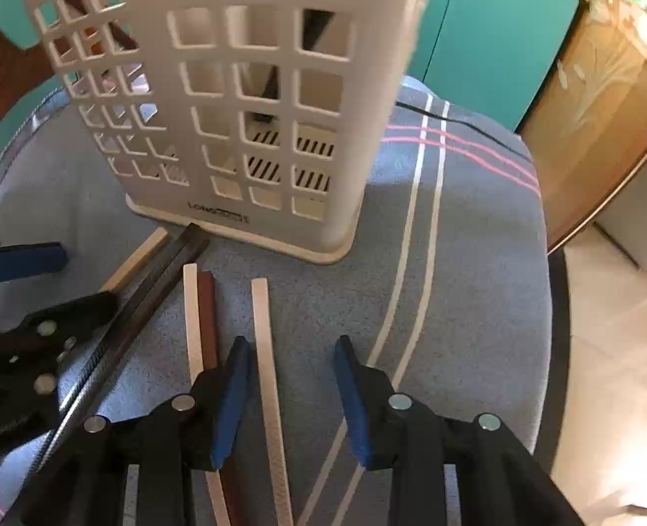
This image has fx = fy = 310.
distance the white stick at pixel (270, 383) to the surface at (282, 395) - 0.8 cm
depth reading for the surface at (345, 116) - 8.2 cm
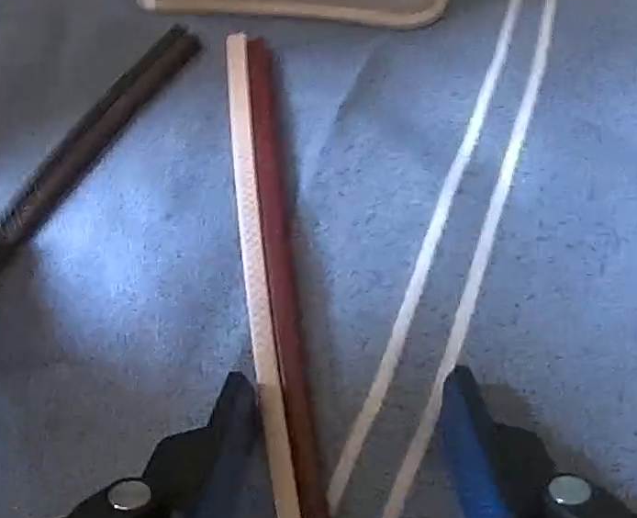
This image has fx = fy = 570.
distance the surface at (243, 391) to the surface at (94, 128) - 11.3 cm
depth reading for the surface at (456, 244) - 14.1 cm
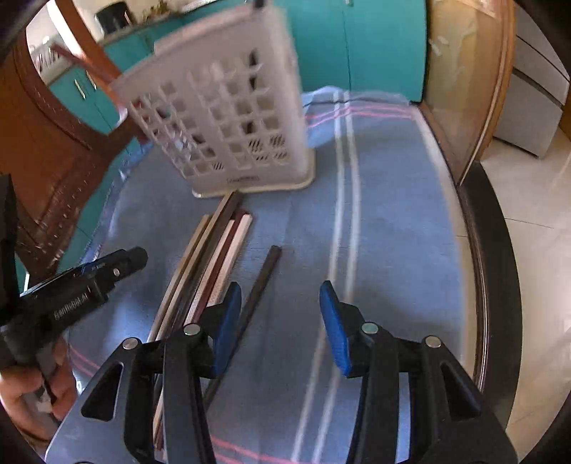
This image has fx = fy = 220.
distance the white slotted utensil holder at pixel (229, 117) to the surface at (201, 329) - 14.3 cm
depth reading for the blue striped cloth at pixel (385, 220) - 16.2 cm
